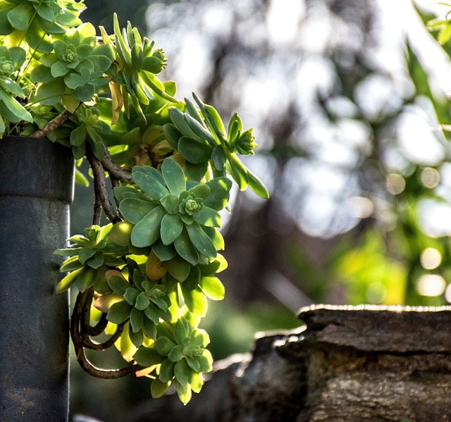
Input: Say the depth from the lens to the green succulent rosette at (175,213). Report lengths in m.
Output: The camera is 0.719m from the green succulent rosette at (175,213).
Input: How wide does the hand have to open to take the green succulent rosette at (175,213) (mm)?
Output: 87mm
